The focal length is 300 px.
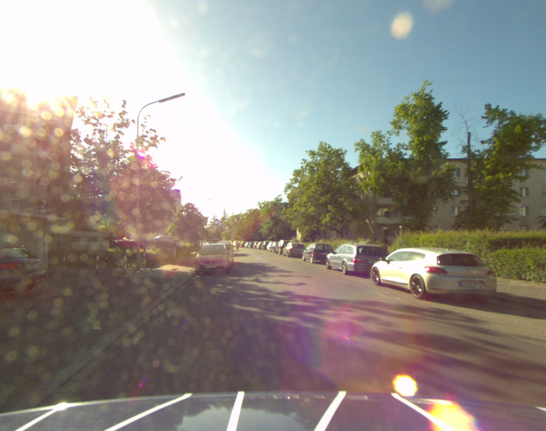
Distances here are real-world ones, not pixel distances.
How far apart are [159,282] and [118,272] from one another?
403 centimetres

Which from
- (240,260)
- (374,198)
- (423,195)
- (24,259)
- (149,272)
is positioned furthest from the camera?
(374,198)

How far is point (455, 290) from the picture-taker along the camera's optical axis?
7523 mm

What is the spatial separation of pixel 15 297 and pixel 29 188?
25.5 meters

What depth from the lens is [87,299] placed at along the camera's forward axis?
763 cm

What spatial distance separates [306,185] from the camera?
49455mm

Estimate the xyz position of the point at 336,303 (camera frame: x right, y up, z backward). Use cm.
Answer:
(163, -235, -798)

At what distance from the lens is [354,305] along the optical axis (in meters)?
7.74

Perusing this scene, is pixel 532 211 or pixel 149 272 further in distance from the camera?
pixel 532 211

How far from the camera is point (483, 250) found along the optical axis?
12.9 meters

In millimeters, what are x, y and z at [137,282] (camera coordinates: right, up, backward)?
(-5377, -2635, -11047)

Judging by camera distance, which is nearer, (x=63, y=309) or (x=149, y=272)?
(x=63, y=309)

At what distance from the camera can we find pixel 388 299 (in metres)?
8.82

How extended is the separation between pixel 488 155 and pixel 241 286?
99.6ft

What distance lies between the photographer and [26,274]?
7.10 metres

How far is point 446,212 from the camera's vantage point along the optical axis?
46.0 meters

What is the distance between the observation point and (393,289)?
10621 millimetres

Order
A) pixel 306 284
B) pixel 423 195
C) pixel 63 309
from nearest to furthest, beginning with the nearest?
pixel 63 309 < pixel 306 284 < pixel 423 195

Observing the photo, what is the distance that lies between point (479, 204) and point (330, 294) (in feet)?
96.1

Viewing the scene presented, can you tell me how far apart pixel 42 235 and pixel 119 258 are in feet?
12.8

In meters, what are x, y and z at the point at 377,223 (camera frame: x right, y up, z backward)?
(14.55, -1.31, -44.62)

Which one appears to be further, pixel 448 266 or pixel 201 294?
pixel 201 294

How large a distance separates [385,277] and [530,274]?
16.7ft
